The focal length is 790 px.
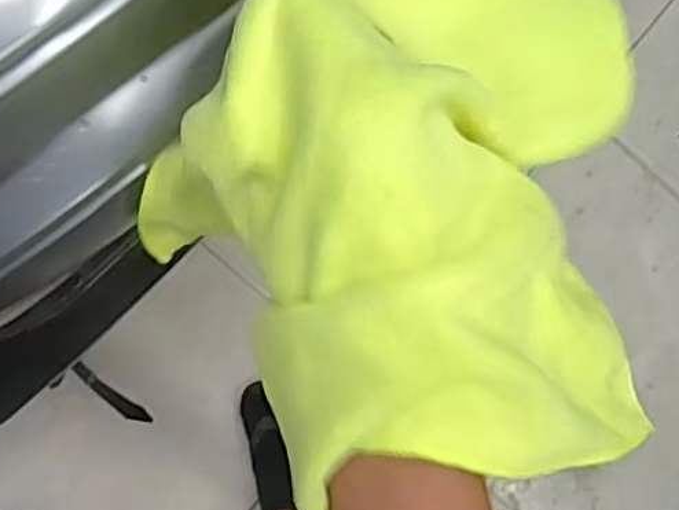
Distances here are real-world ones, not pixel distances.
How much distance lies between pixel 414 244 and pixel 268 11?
0.349 ft

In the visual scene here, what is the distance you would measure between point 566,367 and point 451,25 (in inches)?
6.74

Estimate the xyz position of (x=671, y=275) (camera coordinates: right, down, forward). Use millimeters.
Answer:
(585, 37, 1419)

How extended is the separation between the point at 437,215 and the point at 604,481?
3.938 ft

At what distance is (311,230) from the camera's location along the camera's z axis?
287 millimetres

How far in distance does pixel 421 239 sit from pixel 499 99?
135 mm

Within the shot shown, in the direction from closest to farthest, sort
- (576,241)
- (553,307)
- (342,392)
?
(342,392), (553,307), (576,241)

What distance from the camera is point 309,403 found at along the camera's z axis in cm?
28.0

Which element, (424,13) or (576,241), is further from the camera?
(576,241)

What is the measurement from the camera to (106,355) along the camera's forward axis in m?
1.194

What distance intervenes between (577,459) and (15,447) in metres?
1.049

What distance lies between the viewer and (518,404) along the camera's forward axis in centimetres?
28.6

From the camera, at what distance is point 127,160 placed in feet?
1.250

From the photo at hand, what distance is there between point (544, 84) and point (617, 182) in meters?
1.072

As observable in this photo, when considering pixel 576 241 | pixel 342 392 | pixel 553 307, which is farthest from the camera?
pixel 576 241

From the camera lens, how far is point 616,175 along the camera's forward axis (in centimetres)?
138.5

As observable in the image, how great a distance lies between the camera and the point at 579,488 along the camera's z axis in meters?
1.334

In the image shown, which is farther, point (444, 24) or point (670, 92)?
point (670, 92)

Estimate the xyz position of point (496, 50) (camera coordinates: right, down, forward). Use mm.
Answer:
(77, -101, 395)

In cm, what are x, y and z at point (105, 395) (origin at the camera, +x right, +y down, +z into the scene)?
(-36.4, 21.8, 120.2)

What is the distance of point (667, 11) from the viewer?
1.375 m

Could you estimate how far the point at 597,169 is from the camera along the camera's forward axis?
136.5cm

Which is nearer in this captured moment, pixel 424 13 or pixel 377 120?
pixel 377 120
